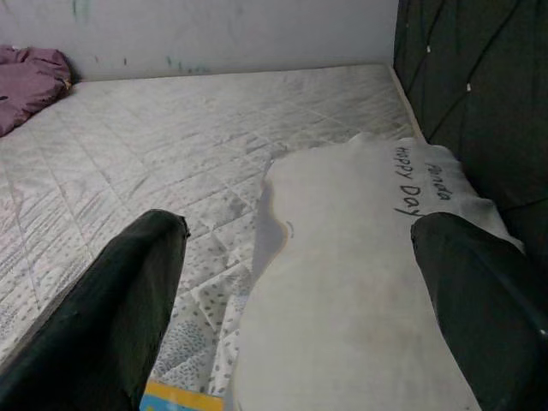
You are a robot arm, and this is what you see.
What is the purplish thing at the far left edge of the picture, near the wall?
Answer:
It is a bunched-up piece of purplish fabric, with only part of it in view.
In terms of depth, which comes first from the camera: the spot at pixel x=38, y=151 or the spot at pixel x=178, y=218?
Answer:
Should be the spot at pixel x=178, y=218.
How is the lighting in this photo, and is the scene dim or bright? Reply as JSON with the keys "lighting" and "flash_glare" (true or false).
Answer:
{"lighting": "dim", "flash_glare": false}
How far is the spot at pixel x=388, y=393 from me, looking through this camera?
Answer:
Its depth is about 24.6 cm.
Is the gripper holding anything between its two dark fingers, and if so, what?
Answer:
The gripper does not appear to be holding anything, as its dark fingers are spread wide apart.
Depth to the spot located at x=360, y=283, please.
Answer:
Roughly 31.2 cm.
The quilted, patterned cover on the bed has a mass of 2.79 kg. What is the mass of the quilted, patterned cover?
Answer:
The quilted, patterned cover has a mass of 2.79 kg.
